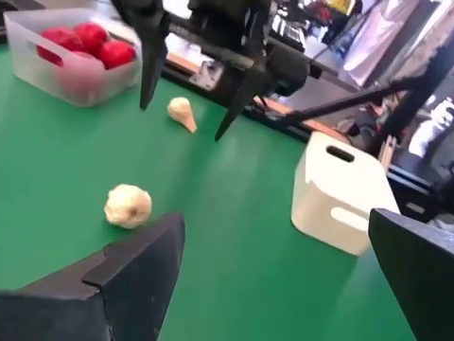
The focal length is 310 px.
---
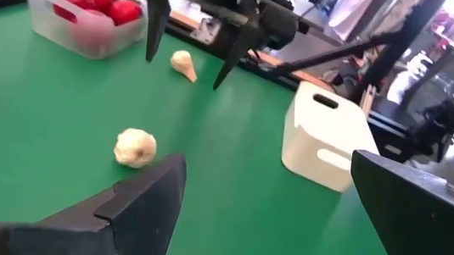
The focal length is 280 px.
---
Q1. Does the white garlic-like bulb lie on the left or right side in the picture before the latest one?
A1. left

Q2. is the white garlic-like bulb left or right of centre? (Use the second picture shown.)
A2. left

